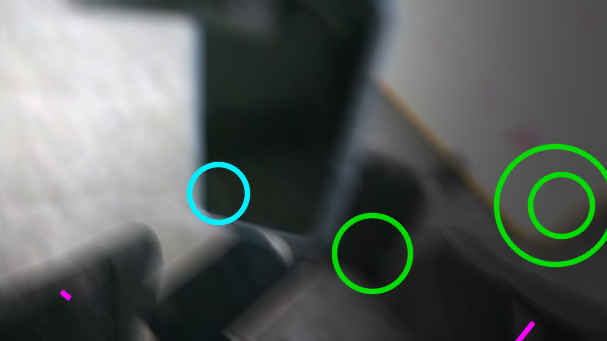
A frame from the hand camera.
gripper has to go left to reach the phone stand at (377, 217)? No.
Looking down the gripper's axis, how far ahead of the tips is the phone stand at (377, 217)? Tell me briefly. 148 mm forward.
